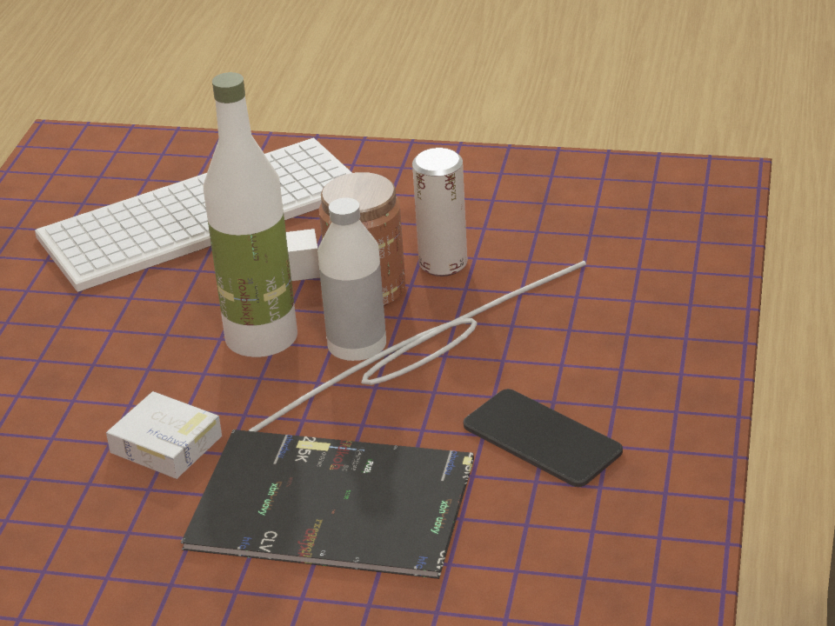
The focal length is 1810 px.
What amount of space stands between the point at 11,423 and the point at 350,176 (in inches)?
16.94

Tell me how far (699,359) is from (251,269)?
45.7cm

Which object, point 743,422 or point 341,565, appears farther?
point 743,422

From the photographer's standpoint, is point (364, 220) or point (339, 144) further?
point (339, 144)

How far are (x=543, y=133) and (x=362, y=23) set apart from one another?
2.111ft

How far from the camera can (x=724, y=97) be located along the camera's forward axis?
11.999ft

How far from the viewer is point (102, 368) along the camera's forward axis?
1.854m

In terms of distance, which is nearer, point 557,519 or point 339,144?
point 557,519

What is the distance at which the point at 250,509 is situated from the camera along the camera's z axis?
1.651 metres

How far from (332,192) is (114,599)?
1.660 feet

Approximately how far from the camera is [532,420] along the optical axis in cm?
173.4

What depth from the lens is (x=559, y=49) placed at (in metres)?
3.864

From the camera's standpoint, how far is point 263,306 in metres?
1.820

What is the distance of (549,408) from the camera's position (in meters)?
1.748

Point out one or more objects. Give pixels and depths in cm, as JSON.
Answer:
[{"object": "cube", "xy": [303, 255], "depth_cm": 194.6}]

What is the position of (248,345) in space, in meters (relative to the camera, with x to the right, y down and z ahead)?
(-0.173, 0.033, 1.848)

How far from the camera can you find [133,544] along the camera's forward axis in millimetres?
1635

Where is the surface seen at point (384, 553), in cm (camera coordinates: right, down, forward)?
(-3.0, 21.2, 159.4)
